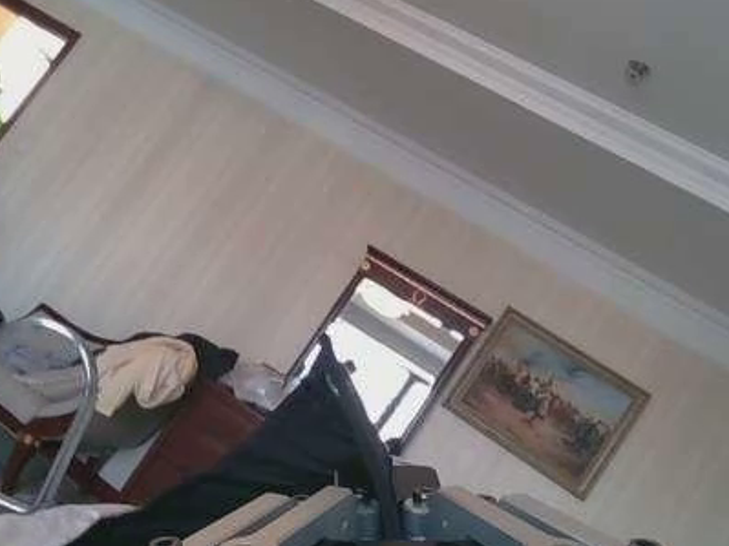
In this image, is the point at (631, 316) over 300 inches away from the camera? No
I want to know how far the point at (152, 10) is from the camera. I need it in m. 4.532 meters
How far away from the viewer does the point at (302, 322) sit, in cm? 383.9 centimeters
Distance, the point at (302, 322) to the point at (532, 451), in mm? 1358 millimeters
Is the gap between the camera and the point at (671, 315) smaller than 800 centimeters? Yes
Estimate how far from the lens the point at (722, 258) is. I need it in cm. 304.7 centimeters
